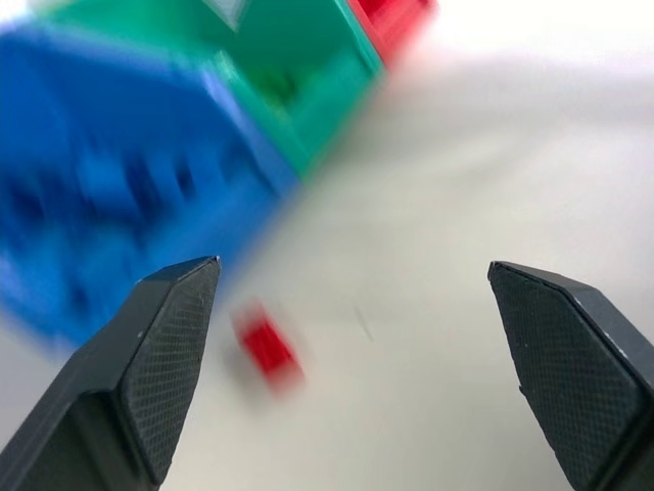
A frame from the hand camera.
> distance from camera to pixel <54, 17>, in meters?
0.225 meters
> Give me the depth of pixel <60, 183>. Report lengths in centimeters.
22.3 centimeters
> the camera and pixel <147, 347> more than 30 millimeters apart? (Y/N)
Y
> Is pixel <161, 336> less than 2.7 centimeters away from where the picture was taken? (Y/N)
N
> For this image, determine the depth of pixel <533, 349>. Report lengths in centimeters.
8.1 centimeters
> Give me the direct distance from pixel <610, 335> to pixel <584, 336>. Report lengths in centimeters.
0.4 centimeters
